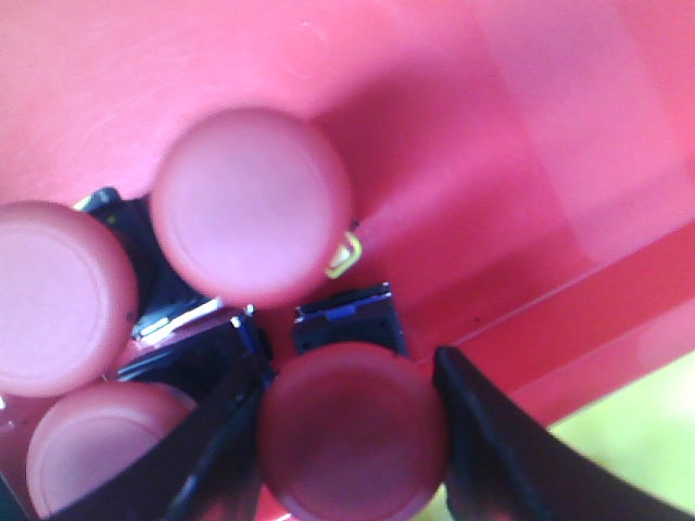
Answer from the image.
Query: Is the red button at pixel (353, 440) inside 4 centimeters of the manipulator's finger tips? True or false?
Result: True.
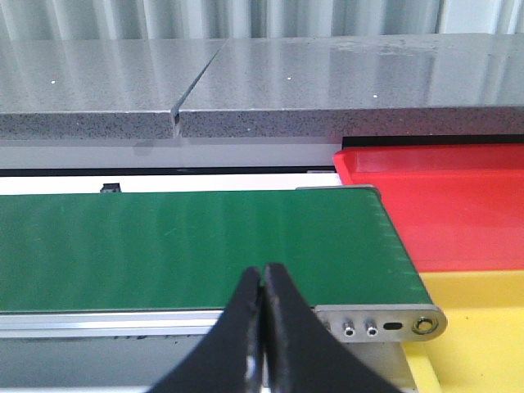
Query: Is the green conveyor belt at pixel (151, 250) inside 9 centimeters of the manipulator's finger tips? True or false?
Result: False.
